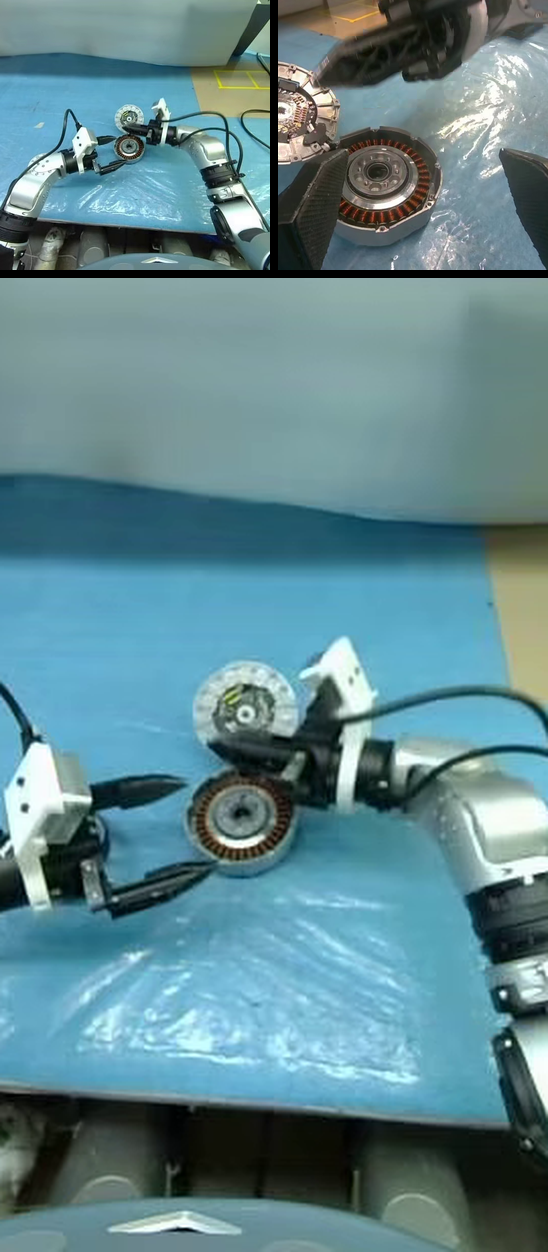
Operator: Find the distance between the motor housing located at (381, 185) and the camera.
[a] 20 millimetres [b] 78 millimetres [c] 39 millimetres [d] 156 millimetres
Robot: [d] 156 millimetres
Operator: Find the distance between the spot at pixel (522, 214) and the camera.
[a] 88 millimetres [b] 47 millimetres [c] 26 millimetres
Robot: [a] 88 millimetres
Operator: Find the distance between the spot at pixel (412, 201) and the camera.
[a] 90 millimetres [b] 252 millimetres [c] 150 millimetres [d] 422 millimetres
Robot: [c] 150 millimetres
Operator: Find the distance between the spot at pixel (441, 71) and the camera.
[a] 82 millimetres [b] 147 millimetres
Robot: [b] 147 millimetres
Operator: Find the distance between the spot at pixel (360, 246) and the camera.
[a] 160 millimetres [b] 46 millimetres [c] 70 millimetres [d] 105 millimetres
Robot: [a] 160 millimetres
